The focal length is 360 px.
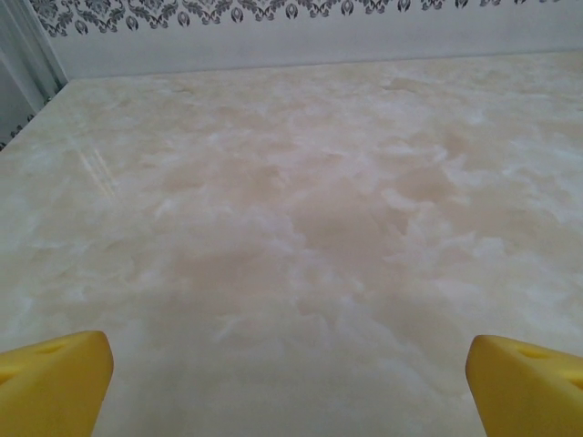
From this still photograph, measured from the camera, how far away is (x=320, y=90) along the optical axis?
1.136 ft

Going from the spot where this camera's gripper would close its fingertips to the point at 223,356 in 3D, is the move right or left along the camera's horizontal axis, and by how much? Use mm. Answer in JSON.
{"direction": "left", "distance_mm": 30}

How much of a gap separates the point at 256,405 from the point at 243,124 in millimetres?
231

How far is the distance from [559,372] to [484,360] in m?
0.018

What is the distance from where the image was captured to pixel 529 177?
0.787 feet

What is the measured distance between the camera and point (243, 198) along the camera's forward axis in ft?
0.812

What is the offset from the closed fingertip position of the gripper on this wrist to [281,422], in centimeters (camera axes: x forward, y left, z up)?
(5.5, 0.3, -5.0)

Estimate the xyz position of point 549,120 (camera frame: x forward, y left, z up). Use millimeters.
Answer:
(284, -212, 81)

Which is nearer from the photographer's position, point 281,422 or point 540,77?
point 281,422

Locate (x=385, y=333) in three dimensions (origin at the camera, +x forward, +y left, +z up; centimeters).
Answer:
(17.3, -4.8, -5.4)

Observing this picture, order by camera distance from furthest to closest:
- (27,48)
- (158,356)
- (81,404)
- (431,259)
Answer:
1. (27,48)
2. (431,259)
3. (158,356)
4. (81,404)

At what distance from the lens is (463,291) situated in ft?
0.606

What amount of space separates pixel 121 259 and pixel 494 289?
21.1 centimetres

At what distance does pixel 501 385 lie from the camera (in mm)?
81

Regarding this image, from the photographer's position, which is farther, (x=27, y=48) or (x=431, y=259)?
(x=27, y=48)

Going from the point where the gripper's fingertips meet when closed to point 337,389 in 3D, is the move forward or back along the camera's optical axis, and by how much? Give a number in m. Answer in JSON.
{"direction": "forward", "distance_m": 0.063}

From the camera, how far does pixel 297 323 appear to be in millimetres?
180

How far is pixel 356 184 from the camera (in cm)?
24.8

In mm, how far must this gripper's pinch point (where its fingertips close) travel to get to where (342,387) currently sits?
78

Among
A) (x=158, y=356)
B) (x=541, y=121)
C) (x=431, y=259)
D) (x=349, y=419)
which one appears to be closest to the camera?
(x=349, y=419)

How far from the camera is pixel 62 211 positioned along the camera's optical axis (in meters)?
0.253

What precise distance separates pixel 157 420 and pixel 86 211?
0.159 metres

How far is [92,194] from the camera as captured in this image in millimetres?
264

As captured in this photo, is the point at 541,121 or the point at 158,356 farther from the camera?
the point at 541,121

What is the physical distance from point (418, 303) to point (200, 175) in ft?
0.575

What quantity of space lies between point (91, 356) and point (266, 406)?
0.091m

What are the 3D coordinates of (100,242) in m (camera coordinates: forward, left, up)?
(0.229, 0.119, -0.014)
